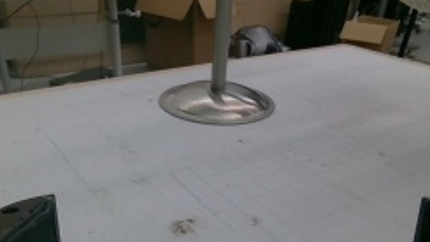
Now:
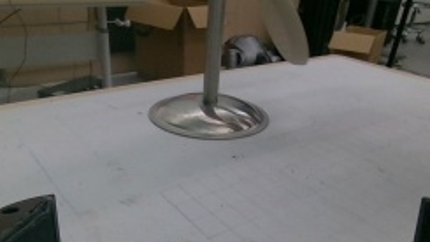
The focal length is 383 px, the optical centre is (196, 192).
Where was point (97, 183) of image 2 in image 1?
[110, 164]
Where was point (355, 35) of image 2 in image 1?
[366, 25]
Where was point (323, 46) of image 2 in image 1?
[334, 36]
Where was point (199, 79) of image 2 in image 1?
[207, 68]
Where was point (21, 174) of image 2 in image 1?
[40, 155]
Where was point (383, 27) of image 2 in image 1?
[396, 16]
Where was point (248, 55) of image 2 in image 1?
[258, 45]
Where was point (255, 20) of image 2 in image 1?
[265, 10]
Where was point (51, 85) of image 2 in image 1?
[62, 75]
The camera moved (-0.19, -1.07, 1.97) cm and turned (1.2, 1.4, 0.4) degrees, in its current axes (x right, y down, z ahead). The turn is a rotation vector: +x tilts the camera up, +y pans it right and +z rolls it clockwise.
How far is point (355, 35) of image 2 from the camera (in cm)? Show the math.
In image 1: (366, 25)
Lens distortion: small
Without the rotation = (366, 25) rotated by (-1.2, -1.4, -0.4) degrees = (352, 35)
Disparity in x = 352 - 355 = -3 px, too small to triangulate
Estimated depth ~ 251.9 cm
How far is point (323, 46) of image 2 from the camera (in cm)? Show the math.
In image 1: (334, 36)
Lens distortion: small
Without the rotation = (334, 36) rotated by (-1.2, -1.4, -0.4) degrees = (321, 46)
Disparity in x = 321 - 323 = -2 px, too small to triangulate
Estimated depth ~ 282.8 cm
